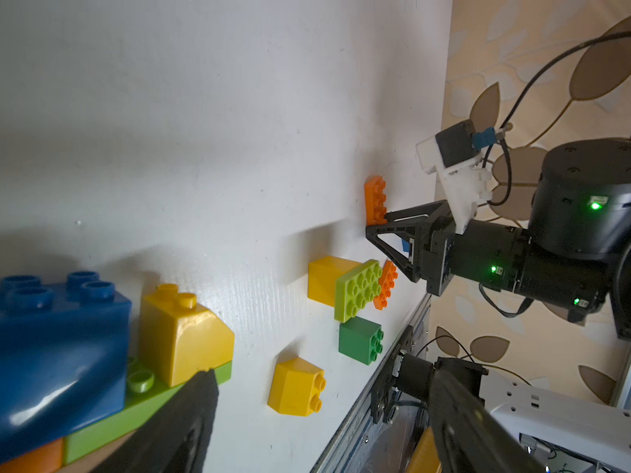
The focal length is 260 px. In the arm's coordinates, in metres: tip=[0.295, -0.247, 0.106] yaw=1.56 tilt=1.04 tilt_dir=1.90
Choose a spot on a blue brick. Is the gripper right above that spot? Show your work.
Blue brick: at (52, 352)
Spot straight below the gripper: (221, 337)
Offset right in the image ≈ -0.054 m
Offset up in the image ≈ 0.021 m, after correcting for the viewing angle (in raw pixels, the point is below the landing spot)
Image right, in the arm's axes = (cos(yaw), sin(yaw)) = (cos(1.56), sin(1.56)) = (0.011, 1.000)
Image up, in the arm's axes = (-sin(yaw), cos(yaw)) = (-1.000, 0.011)
Move = offset right * image right + offset up * image up = -0.054 * (0.011, 1.000) + 0.021 * (-1.000, 0.011) = (-0.022, -0.054) m
New position = tip + move = (0.295, -0.247) + (-0.022, -0.054) = (0.273, -0.301) m
Length of the move = sqrt((-0.022)^2 + (-0.054)^2) = 0.058 m
Lined up (within 0.02 m)? 0.058 >= 0.02, so no
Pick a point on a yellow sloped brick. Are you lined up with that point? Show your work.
Yellow sloped brick: at (183, 331)
Spot straight below the gripper: (221, 337)
Offset right in the image ≈ -0.017 m
Offset up in the image ≈ 0.010 m
Image right, in the arm's axes = (cos(yaw), sin(yaw)) = (cos(1.56), sin(1.56)) = (0.011, 1.000)
Image up, in the arm's axes = (-sin(yaw), cos(yaw)) = (-1.000, 0.011)
Move = offset right * image right + offset up * image up = -0.017 * (0.011, 1.000) + 0.010 * (-1.000, 0.011) = (-0.010, -0.017) m
New position = tip + move = (0.295, -0.247) + (-0.010, -0.017) = (0.285, -0.264) m
Length of the move = sqrt((-0.010)^2 + (-0.017)^2) = 0.01972 m
Lined up (within 0.02 m)? 0.01972 < 0.02, so yes
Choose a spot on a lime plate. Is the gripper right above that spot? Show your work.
Lime plate: at (118, 426)
Spot straight below the gripper: (221, 337)
Offset right in the image ≈ -0.042 m
Offset up in the image ≈ -0.012 m
Image right, in the arm's axes = (cos(yaw), sin(yaw)) = (cos(1.56), sin(1.56)) = (0.011, 1.000)
Image up, in the arm's axes = (-sin(yaw), cos(yaw)) = (-1.000, 0.011)
Move = offset right * image right + offset up * image up = -0.042 * (0.011, 1.000) + (-0.012) * (-1.000, 0.011) = (0.012, -0.042) m
New position = tip + move = (0.295, -0.247) + (0.012, -0.042) = (0.307, -0.289) m
Length of the move = sqrt(0.012^2 + (-0.042)^2) = 0.044 m
Lined up (within 0.02 m)? 0.044 >= 0.02, so no
